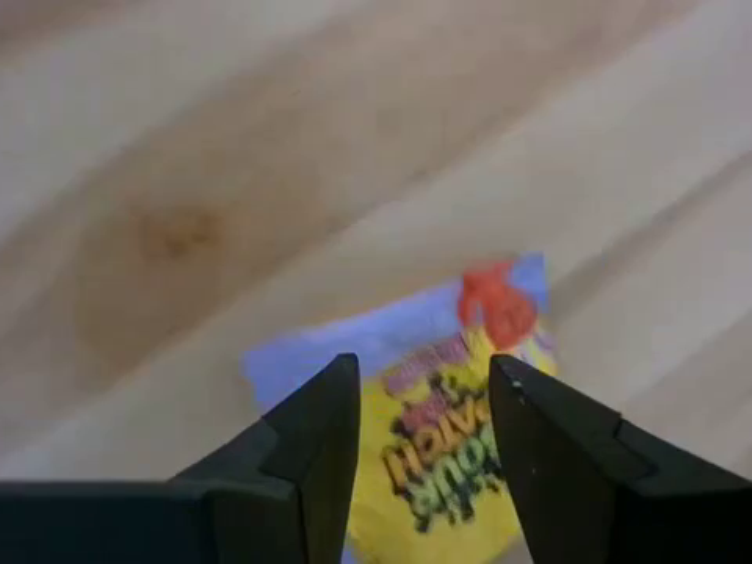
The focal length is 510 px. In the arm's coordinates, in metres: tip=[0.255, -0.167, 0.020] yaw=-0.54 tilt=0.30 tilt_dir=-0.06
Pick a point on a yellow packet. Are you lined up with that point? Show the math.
Yellow packet: pixel (433, 431)
Spot straight below the gripper: (396, 343)
Error right in the picture ≈ 0.009 m
Error up in the picture ≈ -0.023 m
Picture right, in the arm's axes = (cos(yaw), sin(yaw)) = (cos(-0.54), sin(-0.54)) = (0.858, -0.514)
Picture up, in the arm's axes = (-sin(yaw), cos(yaw)) = (0.514, 0.858)
Move = error right · picture right + error up · picture up = 0.009 · (0.858, -0.514) + (-0.023) · (0.514, 0.858) = (-0.004, -0.024) m
New position = tip + move = (0.255, -0.167) + (-0.004, -0.024) = (0.251, -0.191) m
Length of the move = √((-0.004)² + (-0.024)²) = 0.024 m
Lined up (within 0.02 m)? 0.024 ≥ 0.02, so no
